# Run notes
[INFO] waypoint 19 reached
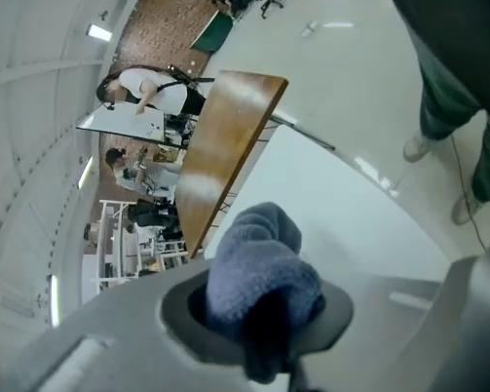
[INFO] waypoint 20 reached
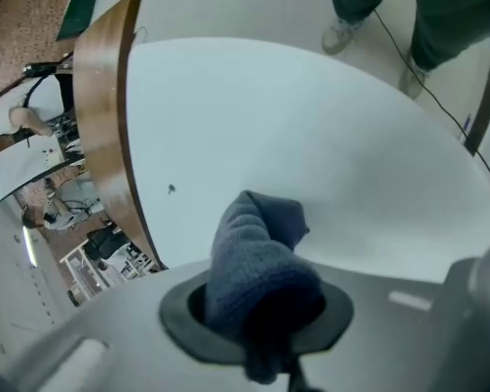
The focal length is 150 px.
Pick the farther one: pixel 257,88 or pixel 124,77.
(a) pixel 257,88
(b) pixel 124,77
(b) pixel 124,77
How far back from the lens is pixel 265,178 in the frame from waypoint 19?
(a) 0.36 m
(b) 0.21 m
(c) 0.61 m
(a) 0.36 m
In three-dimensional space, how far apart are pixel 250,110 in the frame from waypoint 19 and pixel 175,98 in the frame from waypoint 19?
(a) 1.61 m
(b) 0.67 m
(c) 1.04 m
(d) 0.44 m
(c) 1.04 m
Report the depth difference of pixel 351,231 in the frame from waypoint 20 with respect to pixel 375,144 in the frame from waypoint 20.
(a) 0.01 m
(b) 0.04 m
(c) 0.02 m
(b) 0.04 m
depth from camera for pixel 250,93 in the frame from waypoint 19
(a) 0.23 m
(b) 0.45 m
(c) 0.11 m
(b) 0.45 m
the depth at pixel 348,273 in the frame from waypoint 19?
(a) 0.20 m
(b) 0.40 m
(a) 0.20 m
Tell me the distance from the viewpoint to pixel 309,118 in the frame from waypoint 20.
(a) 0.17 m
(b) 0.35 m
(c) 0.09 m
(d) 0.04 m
(c) 0.09 m
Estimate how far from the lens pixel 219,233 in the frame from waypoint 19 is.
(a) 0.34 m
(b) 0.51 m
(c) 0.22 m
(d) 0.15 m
(b) 0.51 m
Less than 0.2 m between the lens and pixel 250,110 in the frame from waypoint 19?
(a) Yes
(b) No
(b) No
